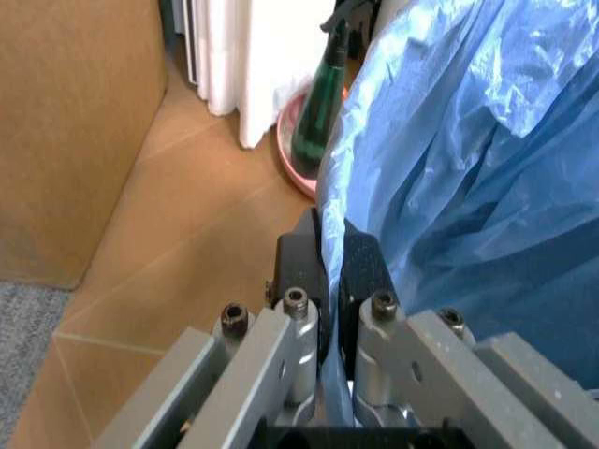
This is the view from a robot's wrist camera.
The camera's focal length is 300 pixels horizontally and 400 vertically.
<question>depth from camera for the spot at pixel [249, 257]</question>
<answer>0.452 meters.</answer>
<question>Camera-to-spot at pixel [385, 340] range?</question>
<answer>0.085 meters.</answer>
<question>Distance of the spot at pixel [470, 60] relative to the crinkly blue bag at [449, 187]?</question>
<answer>0.065 meters.</answer>
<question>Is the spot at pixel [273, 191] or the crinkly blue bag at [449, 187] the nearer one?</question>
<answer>The crinkly blue bag at [449, 187].</answer>
